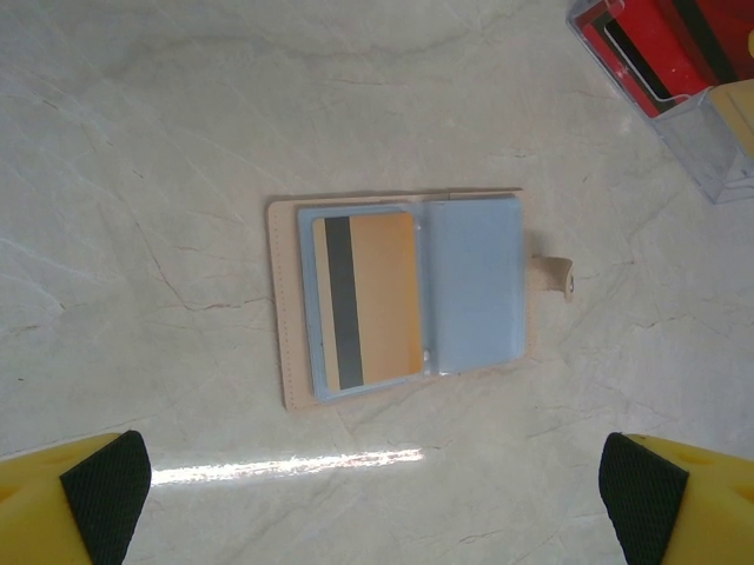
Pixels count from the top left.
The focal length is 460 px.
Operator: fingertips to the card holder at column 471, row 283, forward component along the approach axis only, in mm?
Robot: Counting only the direction the gripper points, the card holder at column 471, row 283 is ahead of the jaw tips by 165 mm.
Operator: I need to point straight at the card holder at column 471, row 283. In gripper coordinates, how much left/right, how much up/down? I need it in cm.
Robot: To line the gripper up with the card holder at column 471, row 283 in its own frame, it should move 5.6 cm to the right and 4.1 cm down.
